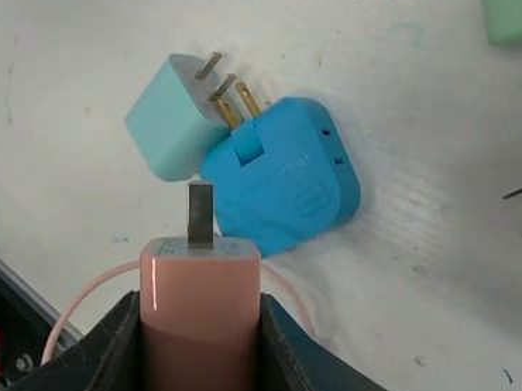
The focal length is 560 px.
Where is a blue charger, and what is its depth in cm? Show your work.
Pixel: (284, 178)
Endpoints: (251, 120), (307, 239)
Size in pixels = √((307 - 251)² + (239 - 120)²) = 132 px
Real size ≈ 5.5 cm
Distance from the camera = focal length × real size / size in pixels = 560 × 5.5 / 132 = 23.3 cm
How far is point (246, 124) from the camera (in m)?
0.234
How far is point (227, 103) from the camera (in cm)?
24.7
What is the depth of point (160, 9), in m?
0.278
